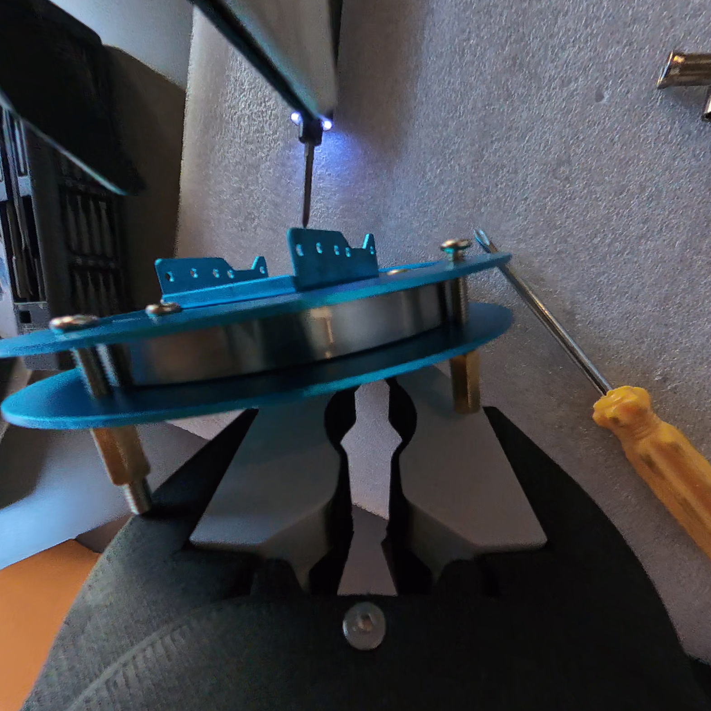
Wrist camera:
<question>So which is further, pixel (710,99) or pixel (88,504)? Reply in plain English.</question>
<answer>Between pixel (88,504) and pixel (710,99), the one that lies farther from the camera is pixel (88,504).</answer>
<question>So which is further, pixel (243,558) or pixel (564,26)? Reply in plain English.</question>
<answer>Between pixel (564,26) and pixel (243,558), the one that lies farther from the camera is pixel (564,26).</answer>
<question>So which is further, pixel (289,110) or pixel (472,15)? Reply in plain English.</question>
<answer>Between pixel (472,15) and pixel (289,110), the one that lies farther from the camera is pixel (289,110).</answer>
